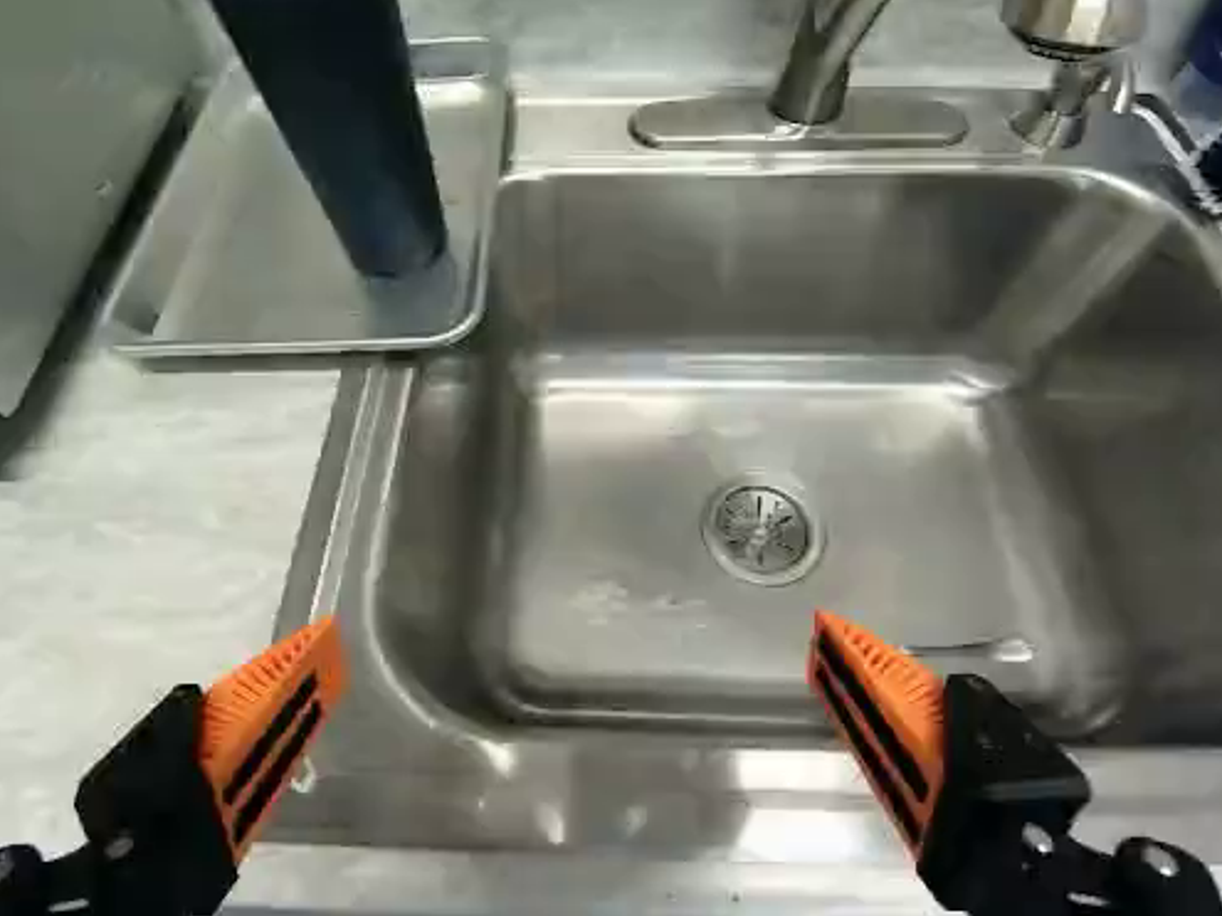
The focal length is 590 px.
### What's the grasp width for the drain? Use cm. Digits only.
10.5

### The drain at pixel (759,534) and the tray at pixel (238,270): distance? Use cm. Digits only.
45.3

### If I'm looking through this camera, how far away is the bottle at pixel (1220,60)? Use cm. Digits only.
43.3

